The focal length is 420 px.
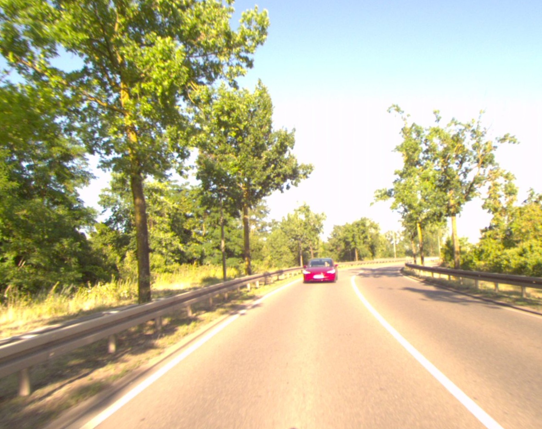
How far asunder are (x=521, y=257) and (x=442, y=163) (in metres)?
7.60

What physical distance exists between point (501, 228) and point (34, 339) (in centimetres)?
2932

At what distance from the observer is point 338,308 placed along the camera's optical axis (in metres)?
12.5

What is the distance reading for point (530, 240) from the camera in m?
23.6

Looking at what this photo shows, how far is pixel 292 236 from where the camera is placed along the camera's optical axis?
58.8 meters

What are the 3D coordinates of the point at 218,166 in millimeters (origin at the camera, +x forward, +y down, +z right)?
(21606, -2312, -2551)

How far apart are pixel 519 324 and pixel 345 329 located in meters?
3.97

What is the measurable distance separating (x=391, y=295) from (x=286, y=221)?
1747 inches

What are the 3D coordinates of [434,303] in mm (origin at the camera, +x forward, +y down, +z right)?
(13013, 2918, 5404)

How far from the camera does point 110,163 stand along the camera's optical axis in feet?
34.6

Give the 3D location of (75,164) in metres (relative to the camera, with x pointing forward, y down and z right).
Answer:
(28.77, -3.07, -12.55)

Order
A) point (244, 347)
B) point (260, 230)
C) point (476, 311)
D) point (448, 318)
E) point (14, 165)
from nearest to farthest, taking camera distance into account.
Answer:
point (244, 347) → point (448, 318) → point (476, 311) → point (14, 165) → point (260, 230)

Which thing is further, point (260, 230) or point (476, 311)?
point (260, 230)

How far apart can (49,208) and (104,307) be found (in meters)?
6.46

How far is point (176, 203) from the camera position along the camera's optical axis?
136 feet

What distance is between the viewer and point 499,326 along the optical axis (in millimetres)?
8619

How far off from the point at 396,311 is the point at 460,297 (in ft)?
14.3

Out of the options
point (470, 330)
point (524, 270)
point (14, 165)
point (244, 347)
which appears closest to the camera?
point (244, 347)

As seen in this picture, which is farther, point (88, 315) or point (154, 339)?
point (88, 315)

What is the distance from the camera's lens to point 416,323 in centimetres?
946

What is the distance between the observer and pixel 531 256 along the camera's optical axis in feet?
64.7

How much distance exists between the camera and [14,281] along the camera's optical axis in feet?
58.4

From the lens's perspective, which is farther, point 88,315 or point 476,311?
point 88,315
